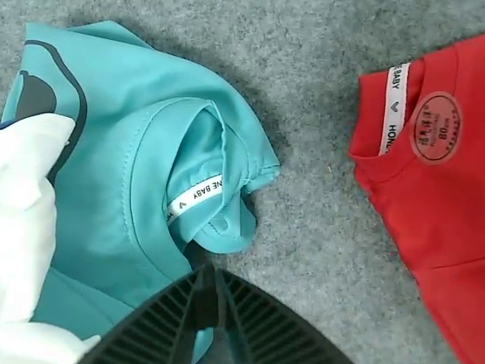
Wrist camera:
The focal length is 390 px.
> Looking at this photo, what's the depth of the round sticker at [436, 130]?
roughly 0.22 metres
> I'd like the real length of the round sticker at [436, 130], please.
roughly 0.04 metres
